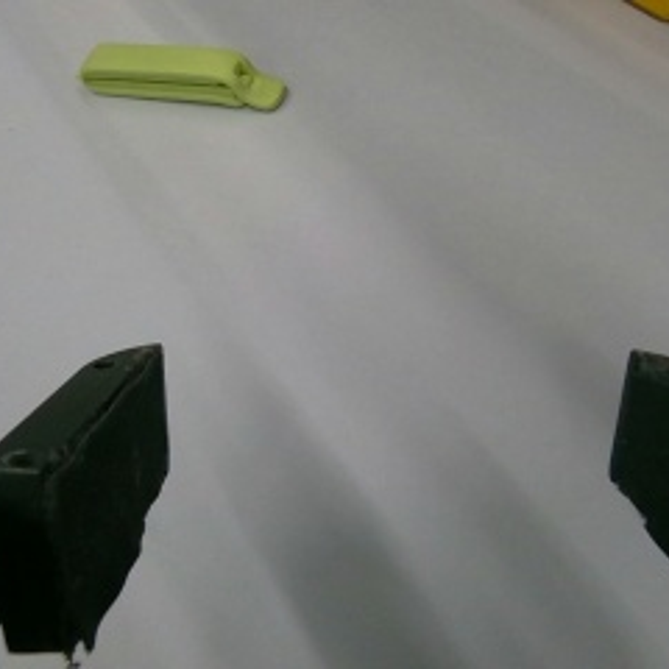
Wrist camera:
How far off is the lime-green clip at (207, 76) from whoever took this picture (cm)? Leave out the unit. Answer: 18.2
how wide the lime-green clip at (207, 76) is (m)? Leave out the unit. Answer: 0.015
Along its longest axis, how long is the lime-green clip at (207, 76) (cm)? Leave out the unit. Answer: 6.3
